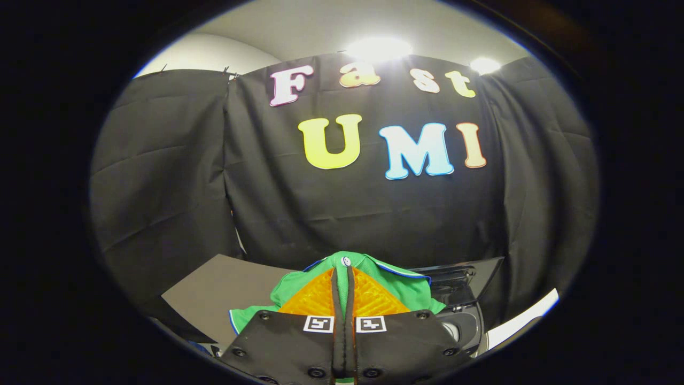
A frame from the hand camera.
**Question:** Checking: how far is the black cloth wall seen at (x=374, y=214) from my camera right now? No need to be exact. Use a full sentence.
**Answer:** Along the camera's viewing axis, the black cloth wall seen at (x=374, y=214) is 36 inches out.

**Question:** Let me check the distance from the black cloth wall seen at (x=374, y=214) to point (x=312, y=106). No need to be exact. Use a full sentence.
**Answer:** A string stretched from the black cloth wall seen at (x=374, y=214) to point (x=312, y=106) would measure 30 inches.

**Question:** Which object has the greater depth, point (x=383, y=252) or point (x=432, y=130)? Use a full sentence.
**Answer:** Of the two, point (x=383, y=252) and point (x=432, y=130), the farther is point (x=383, y=252).

**Question:** Need depth of point (x=303, y=181) from the camera. No need to be exact. Tell me briefly.
**Answer:** Point (x=303, y=181) sits 36 inches from the camera.

**Question:** Has point (x=349, y=100) got more than 80 inches of space between it and the camera?
**Answer:** No.

